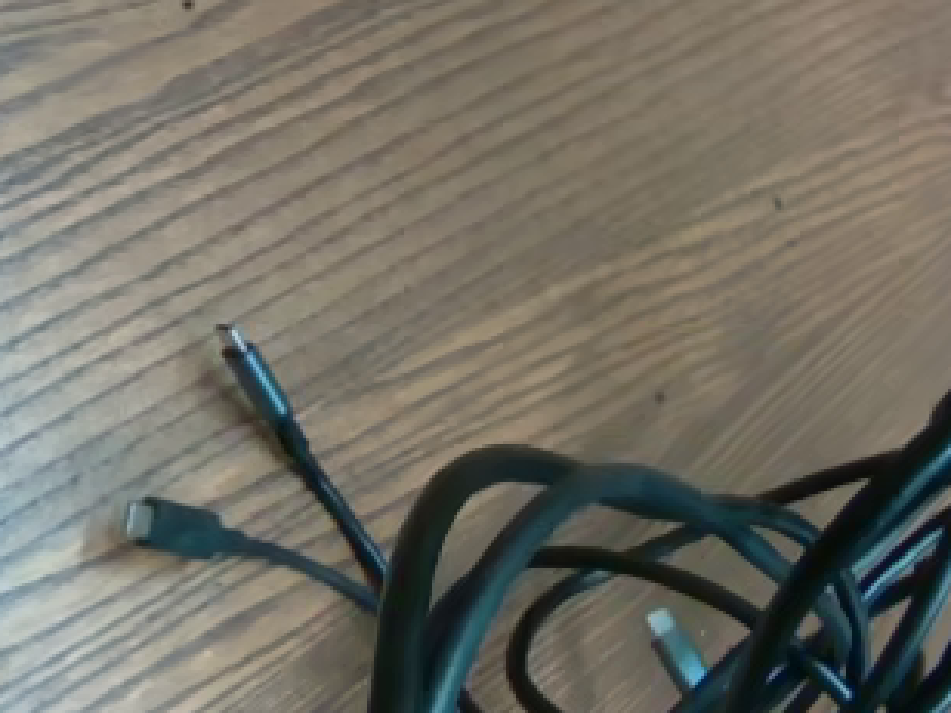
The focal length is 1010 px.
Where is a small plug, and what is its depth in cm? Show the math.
Location: (180, 529)
Opposite edges: (124, 516), (232, 543)
Size in the image = √((232 - 124)² + (543 - 516)²) = 111 px
Real size ≈ 2.9 cm
Distance = focal length · real size / size in the image = 1010 · 2.9 / 111 = 26.4 cm
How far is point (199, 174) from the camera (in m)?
0.283
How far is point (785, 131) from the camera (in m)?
0.466
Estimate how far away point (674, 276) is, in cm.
40.1
